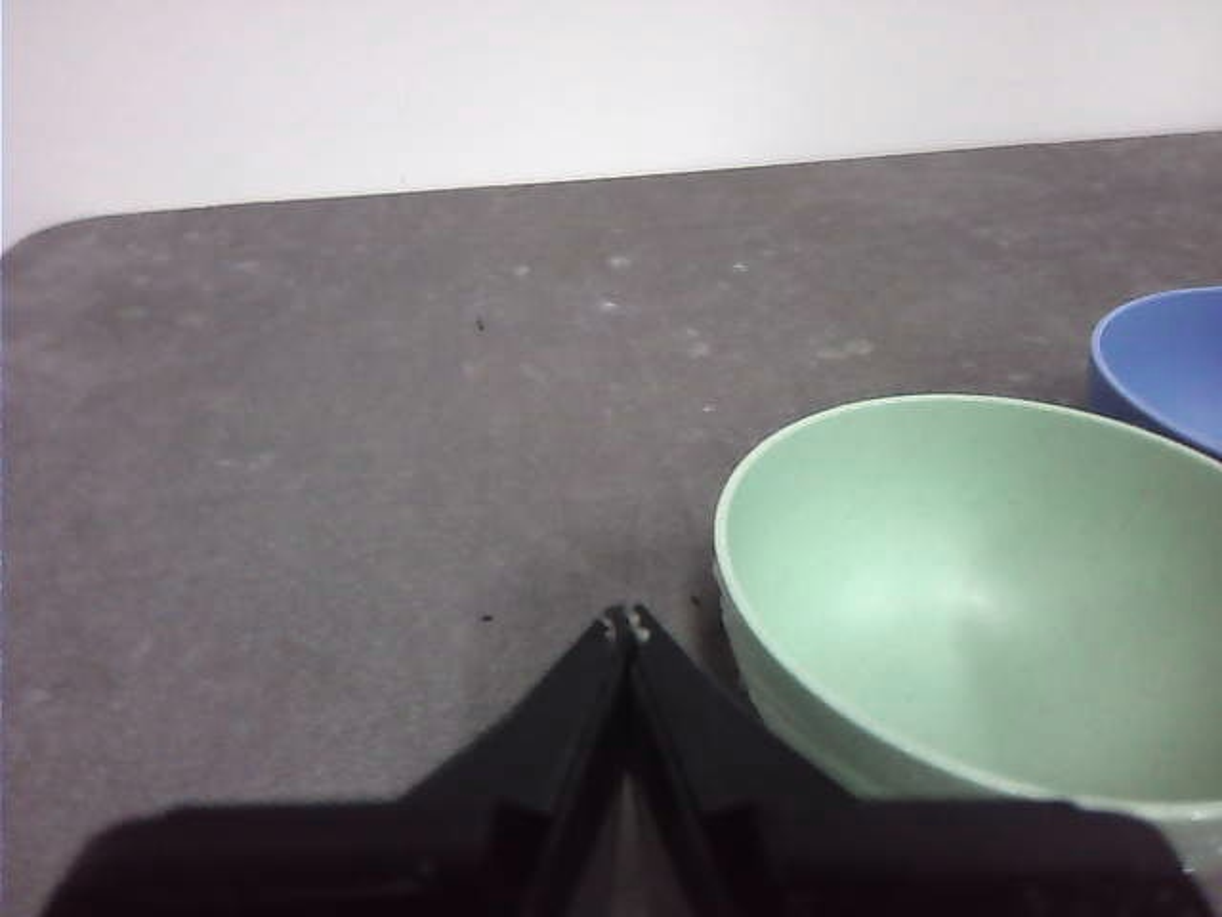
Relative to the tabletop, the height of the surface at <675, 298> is 0.0 cm.
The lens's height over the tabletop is 21.5 cm.
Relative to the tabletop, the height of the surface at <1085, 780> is 1.7 cm.
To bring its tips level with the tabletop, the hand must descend 11.9 cm.
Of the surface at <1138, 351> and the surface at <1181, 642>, the surface at <1181, 642> is lower.
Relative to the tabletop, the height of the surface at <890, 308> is 0.0 cm.
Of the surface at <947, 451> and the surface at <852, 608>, the surface at <947, 451> is higher.
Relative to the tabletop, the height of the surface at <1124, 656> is 2.5 cm.
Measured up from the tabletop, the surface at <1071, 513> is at 4.8 cm.
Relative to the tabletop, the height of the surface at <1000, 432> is 6.7 cm.
